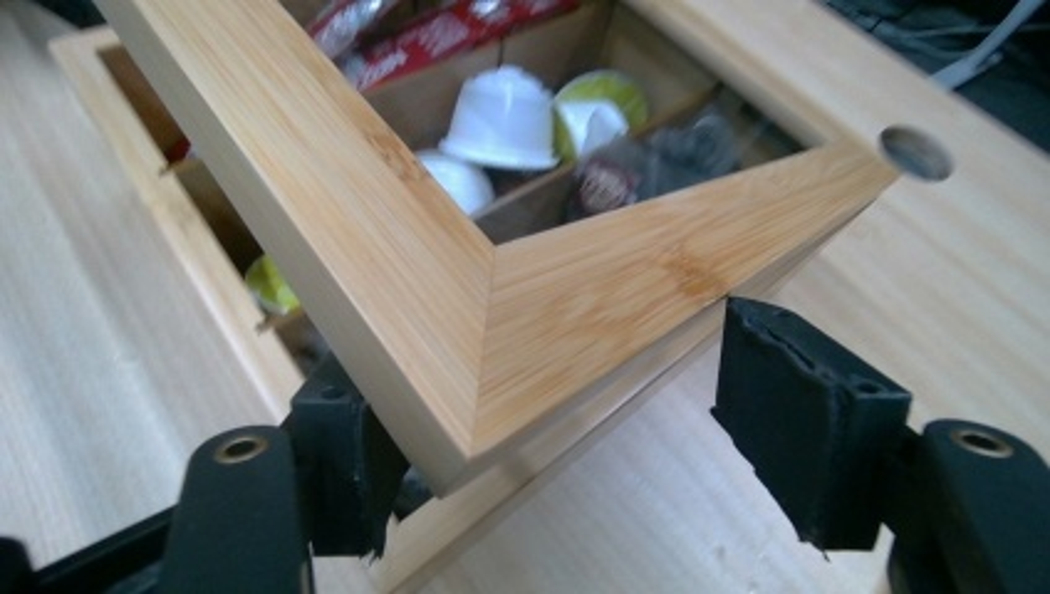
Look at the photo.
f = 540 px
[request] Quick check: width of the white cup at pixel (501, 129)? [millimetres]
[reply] 40 mm or so.
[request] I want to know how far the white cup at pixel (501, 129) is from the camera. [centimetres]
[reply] I'd estimate 21.5 cm.
